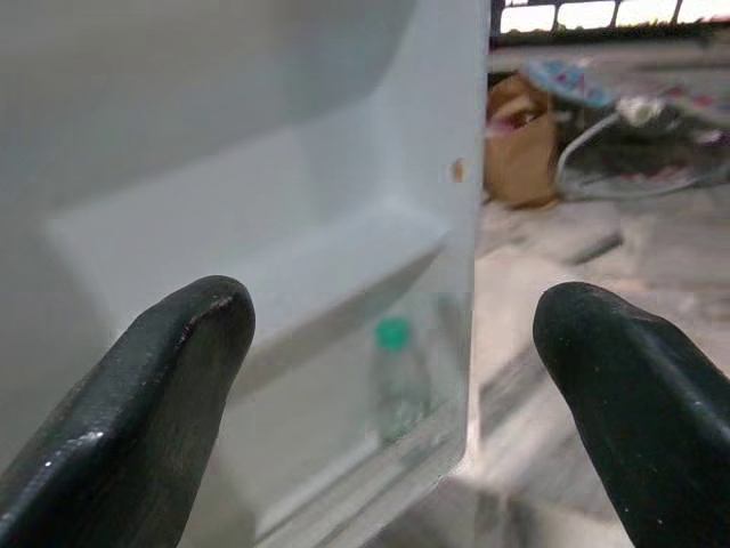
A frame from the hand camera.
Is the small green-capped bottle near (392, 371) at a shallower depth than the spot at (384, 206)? No.
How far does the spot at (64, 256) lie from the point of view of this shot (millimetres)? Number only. 252
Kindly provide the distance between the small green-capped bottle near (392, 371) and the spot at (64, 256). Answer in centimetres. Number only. 30
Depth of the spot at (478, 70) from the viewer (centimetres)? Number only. 29
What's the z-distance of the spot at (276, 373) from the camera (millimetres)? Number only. 377
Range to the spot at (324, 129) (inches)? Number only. 13
